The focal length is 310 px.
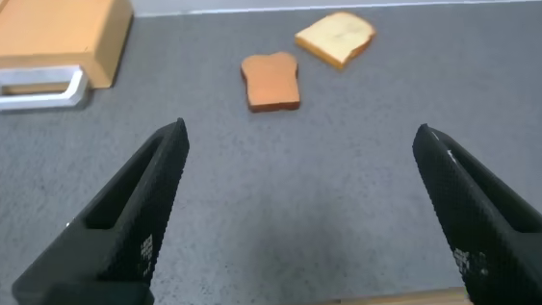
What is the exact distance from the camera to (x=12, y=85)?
0.50m

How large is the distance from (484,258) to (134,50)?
2.061ft

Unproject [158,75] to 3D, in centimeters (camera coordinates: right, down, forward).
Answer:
(-19.6, -13.4, 54.5)

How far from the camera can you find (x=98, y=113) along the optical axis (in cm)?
50.0

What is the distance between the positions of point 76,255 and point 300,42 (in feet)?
1.85

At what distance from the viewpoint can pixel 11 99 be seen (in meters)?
0.46

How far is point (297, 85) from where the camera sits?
533 millimetres

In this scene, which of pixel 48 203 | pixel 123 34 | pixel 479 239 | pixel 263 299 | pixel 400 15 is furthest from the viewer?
pixel 400 15

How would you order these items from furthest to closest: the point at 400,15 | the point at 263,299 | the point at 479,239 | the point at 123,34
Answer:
the point at 400,15 > the point at 123,34 > the point at 263,299 > the point at 479,239

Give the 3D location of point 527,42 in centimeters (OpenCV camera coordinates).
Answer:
(50.5, -21.6, 59.6)

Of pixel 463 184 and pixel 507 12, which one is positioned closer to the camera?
pixel 463 184

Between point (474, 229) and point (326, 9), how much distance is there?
0.66 metres

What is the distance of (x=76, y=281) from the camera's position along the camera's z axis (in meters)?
0.06

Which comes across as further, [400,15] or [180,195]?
[400,15]

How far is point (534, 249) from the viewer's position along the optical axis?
7.0 centimetres

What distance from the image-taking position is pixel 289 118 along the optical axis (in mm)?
492

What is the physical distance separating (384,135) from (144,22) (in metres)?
0.51

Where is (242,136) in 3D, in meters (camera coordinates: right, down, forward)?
(-0.043, -0.025, 0.474)

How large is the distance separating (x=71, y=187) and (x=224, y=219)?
0.22 meters

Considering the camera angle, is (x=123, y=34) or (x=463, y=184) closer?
(x=463, y=184)

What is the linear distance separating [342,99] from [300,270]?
0.926 ft

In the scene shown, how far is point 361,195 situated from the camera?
42.1 centimetres

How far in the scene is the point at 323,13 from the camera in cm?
64.5
